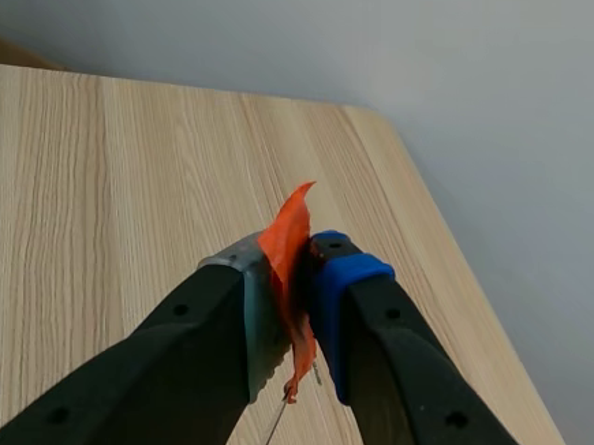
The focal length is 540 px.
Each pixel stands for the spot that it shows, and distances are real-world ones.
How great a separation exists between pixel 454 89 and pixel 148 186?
43.4cm

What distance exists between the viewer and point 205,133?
0.65 m

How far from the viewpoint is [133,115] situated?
628mm

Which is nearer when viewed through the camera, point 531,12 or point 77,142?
point 77,142

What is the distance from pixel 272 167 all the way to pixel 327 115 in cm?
15.5

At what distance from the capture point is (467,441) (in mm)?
60

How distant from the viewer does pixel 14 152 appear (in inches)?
21.43

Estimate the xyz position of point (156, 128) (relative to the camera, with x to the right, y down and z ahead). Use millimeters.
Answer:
(-157, -105, 626)

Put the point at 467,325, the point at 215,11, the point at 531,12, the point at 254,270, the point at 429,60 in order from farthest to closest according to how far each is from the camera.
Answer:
1. the point at 215,11
2. the point at 429,60
3. the point at 531,12
4. the point at 467,325
5. the point at 254,270

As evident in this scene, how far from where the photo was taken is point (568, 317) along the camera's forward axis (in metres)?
0.91

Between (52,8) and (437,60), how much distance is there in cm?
60.7

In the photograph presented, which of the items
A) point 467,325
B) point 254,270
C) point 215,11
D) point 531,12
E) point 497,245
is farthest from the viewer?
point 497,245

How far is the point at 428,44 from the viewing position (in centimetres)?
70.9

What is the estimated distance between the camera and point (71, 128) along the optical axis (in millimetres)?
587

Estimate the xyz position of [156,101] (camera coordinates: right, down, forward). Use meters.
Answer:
(-0.165, -0.143, 0.658)

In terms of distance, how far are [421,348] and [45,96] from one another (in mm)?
623

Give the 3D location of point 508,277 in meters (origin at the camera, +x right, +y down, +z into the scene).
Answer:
(0.371, 0.097, 0.905)

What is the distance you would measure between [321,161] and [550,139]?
0.33 meters

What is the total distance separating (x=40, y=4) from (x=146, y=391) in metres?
0.97

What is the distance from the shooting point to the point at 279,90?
83.2 centimetres

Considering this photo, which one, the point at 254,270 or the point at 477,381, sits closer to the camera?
the point at 254,270

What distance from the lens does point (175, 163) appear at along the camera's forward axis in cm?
59.8

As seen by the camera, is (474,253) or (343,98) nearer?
(343,98)
